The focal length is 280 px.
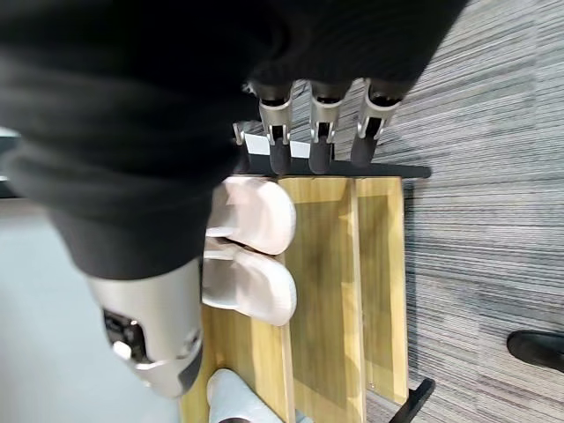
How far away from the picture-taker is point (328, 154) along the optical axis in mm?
183

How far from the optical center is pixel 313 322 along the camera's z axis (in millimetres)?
544

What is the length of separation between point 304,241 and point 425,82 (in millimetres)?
443

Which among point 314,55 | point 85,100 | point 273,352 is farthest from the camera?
point 273,352

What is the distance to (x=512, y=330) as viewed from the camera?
0.537m

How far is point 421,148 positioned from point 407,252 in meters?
0.245

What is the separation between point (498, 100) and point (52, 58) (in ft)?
2.276

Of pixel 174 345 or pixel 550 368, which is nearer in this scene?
pixel 174 345

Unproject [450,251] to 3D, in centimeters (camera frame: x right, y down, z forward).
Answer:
(39.8, 5.6, 60.4)

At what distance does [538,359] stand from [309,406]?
43.3cm

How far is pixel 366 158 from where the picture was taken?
0.567ft

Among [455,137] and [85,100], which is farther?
[455,137]

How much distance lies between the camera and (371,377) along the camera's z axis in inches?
25.95

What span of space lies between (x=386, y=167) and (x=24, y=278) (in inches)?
22.61

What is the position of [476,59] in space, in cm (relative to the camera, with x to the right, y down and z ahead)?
(40.1, -32.2, 52.8)

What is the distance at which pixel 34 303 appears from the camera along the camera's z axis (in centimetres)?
37.4

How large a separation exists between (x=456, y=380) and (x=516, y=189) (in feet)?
1.420

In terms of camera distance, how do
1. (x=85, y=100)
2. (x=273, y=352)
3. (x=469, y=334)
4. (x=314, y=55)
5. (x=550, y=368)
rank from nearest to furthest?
(x=85, y=100) < (x=314, y=55) < (x=273, y=352) < (x=550, y=368) < (x=469, y=334)

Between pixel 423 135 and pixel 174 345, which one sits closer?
pixel 174 345

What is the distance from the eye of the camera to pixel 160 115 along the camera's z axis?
4.3 cm

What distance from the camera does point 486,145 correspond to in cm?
53.4

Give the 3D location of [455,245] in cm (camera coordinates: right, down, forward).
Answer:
(40.3, 4.2, 59.7)

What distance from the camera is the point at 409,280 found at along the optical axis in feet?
2.229
